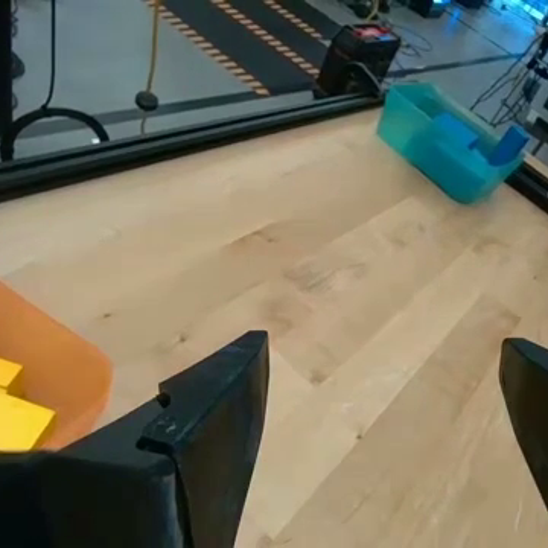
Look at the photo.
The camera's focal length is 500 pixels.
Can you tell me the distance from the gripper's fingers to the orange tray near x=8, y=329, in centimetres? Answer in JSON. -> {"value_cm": 24.4}
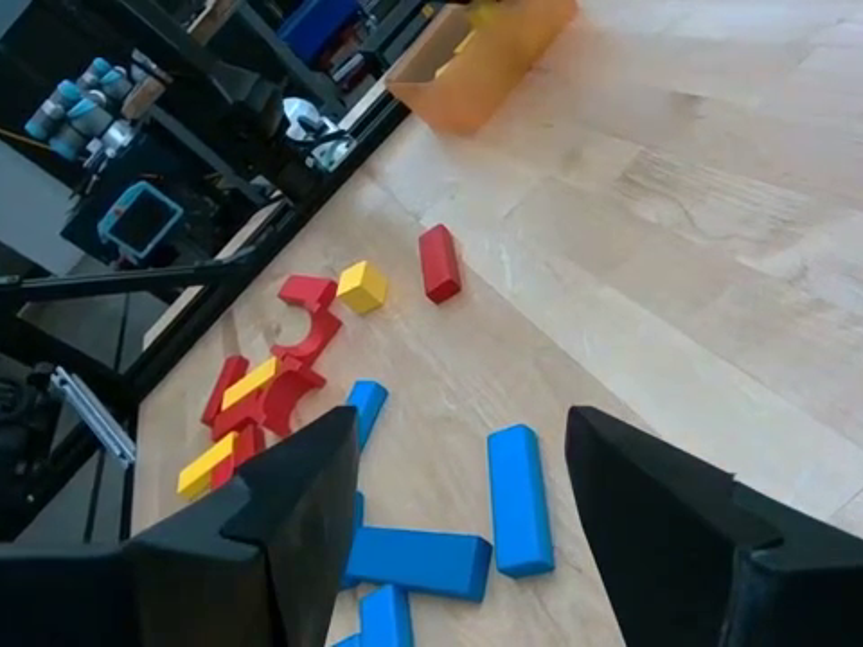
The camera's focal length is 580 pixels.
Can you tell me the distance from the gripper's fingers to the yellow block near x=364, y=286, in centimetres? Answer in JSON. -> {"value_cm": 39.5}
